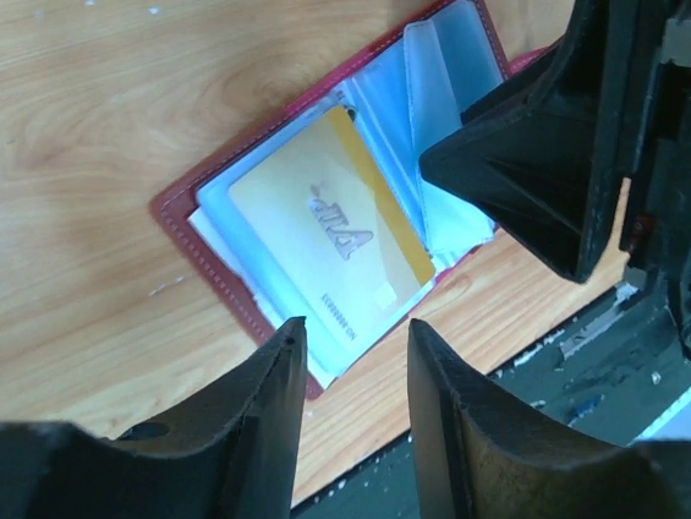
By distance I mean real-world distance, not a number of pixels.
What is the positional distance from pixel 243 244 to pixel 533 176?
0.336 feet

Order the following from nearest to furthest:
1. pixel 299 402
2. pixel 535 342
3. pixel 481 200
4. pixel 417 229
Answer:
pixel 299 402
pixel 481 200
pixel 417 229
pixel 535 342

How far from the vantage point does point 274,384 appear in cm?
9.6

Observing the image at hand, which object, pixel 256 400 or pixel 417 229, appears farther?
pixel 417 229

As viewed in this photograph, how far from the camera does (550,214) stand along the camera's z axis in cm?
17.7

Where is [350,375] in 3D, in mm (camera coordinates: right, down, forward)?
(2, 51, 233)

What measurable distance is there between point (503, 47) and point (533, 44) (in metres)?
0.020

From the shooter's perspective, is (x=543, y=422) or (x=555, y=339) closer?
(x=543, y=422)

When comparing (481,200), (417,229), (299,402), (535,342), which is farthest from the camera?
(535,342)

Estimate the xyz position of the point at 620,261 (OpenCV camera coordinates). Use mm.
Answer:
(166, 1, 313)

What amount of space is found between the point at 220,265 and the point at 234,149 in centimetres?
4.1

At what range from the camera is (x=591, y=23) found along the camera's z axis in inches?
4.56

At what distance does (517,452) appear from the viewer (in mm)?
60

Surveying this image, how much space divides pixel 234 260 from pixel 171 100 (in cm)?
5.8

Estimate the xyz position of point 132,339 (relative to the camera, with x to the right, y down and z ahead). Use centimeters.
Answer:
(-7.4, 2.8, 18.6)

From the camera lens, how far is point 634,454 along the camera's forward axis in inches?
1.38

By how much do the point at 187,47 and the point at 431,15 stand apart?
98 mm

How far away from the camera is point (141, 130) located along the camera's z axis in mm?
174

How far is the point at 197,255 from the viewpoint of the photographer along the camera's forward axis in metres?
0.190

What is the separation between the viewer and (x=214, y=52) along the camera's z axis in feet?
0.589

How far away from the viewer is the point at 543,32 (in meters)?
0.247

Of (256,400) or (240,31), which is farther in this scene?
(240,31)

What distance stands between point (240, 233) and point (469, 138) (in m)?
0.087
